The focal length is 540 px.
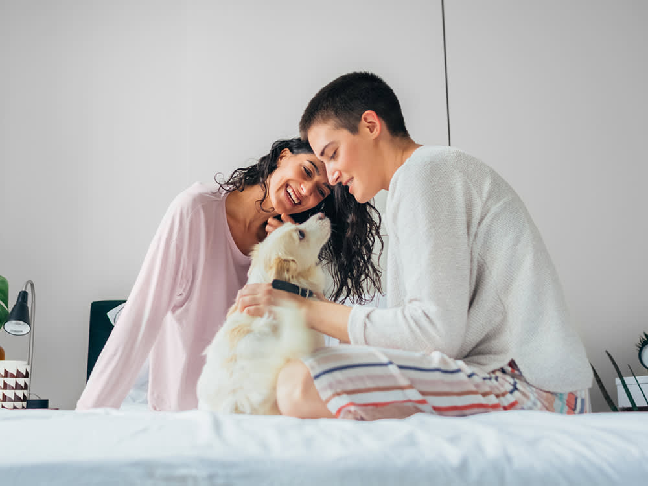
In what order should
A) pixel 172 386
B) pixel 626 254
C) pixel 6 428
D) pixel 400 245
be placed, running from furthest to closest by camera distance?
pixel 626 254
pixel 172 386
pixel 400 245
pixel 6 428

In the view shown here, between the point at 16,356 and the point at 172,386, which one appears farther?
the point at 16,356

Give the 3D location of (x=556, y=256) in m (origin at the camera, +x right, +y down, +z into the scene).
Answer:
(0.91, 0.05, 2.11)

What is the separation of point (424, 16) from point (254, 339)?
5.94ft

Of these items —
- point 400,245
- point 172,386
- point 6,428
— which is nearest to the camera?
point 6,428

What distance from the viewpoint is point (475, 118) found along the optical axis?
7.07 feet

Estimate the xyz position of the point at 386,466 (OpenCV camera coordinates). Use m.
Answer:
(0.06, 0.22, 0.54)

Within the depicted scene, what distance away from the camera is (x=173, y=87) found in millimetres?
2379

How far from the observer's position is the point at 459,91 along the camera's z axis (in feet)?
7.14

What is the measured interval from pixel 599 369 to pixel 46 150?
2513mm

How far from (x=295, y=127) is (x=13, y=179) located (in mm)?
1333

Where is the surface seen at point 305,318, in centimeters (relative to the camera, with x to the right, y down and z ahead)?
(-3, 13, 95)

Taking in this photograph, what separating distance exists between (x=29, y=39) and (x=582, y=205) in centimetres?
258

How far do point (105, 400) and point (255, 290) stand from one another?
1.85 feet

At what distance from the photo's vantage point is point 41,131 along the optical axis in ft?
8.08

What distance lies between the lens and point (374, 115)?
3.97 ft

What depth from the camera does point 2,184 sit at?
2436mm

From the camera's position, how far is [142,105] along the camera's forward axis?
2387 millimetres

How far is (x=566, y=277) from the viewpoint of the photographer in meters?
2.10

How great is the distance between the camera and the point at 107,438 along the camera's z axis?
57cm

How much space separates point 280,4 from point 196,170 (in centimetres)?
79

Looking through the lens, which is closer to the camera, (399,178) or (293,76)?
(399,178)

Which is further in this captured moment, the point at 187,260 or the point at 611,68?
the point at 611,68
